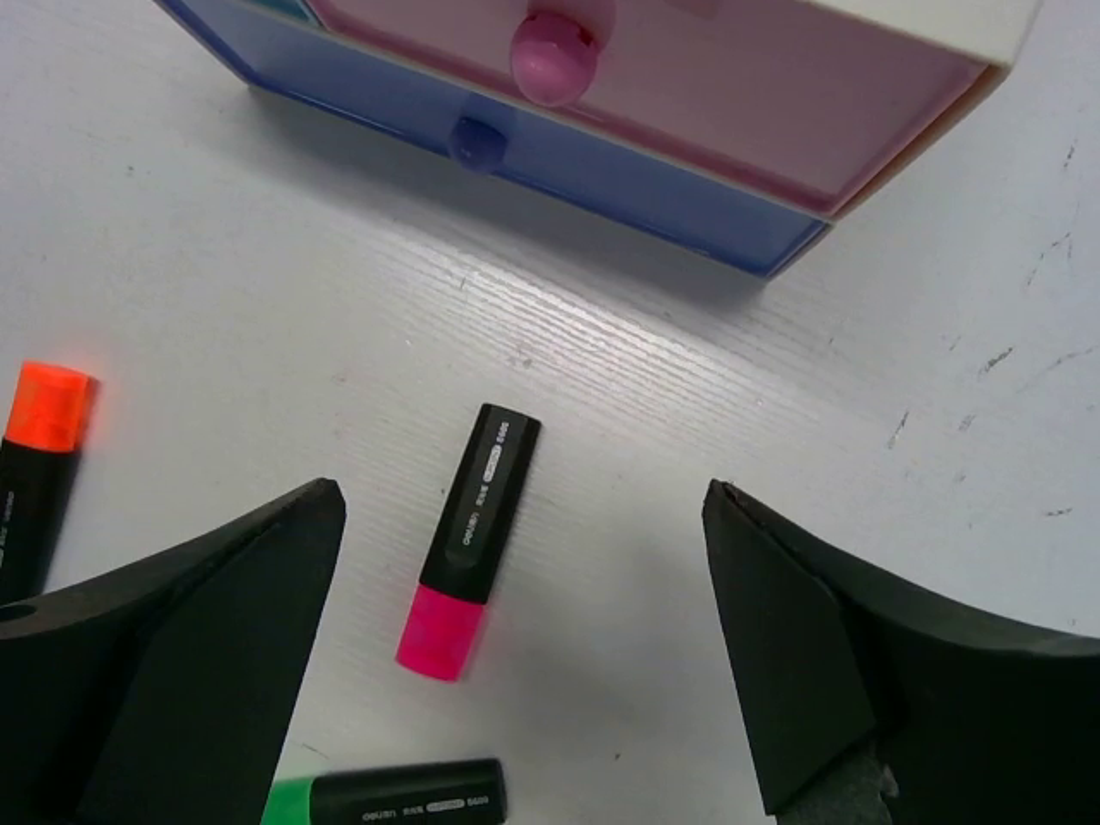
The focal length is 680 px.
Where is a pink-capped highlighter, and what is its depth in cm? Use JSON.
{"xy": [470, 540], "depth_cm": 25.1}
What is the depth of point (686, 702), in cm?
25.6
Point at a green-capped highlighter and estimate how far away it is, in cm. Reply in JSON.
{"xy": [382, 796], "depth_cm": 25.4}
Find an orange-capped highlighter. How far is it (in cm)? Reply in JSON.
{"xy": [38, 451], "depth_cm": 26.7}
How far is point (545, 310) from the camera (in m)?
0.263
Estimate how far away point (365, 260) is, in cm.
27.0
